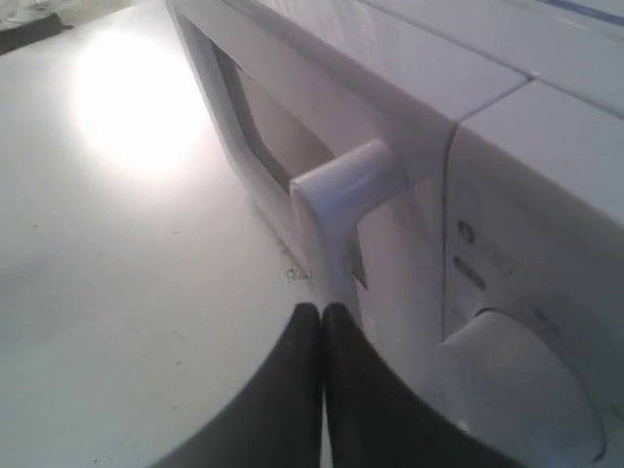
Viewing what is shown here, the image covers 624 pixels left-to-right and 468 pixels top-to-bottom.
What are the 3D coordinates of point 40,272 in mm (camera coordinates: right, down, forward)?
(-254, 56, 457)

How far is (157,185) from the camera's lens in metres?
0.526

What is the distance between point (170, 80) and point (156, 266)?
0.354 meters

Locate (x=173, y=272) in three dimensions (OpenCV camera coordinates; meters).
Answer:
(-0.124, 0.053, 0.434)

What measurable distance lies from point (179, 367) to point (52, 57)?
0.670 meters

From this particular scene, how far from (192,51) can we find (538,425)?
0.360m

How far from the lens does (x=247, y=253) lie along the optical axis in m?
0.440

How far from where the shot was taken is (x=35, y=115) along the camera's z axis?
26.54 inches

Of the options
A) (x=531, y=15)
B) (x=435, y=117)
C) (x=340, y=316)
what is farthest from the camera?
(x=531, y=15)

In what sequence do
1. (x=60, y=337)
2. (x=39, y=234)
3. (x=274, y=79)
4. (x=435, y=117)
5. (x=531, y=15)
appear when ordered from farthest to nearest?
1. (x=39, y=234)
2. (x=60, y=337)
3. (x=274, y=79)
4. (x=531, y=15)
5. (x=435, y=117)

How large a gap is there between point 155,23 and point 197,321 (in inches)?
25.48

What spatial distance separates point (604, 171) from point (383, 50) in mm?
74

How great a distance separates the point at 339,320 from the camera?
0.104 metres

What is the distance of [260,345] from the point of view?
37.0cm

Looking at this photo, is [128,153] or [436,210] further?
[128,153]

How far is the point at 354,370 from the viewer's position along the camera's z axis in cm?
8.5

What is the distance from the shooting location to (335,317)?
105 mm

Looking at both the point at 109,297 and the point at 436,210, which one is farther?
the point at 109,297

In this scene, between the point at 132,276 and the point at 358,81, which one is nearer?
the point at 358,81

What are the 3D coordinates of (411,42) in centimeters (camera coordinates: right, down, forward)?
(3.1, -5.3, 14.9)

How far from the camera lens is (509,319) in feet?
0.423

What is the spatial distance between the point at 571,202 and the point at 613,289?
0.018m

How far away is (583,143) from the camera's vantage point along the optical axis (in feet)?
0.346
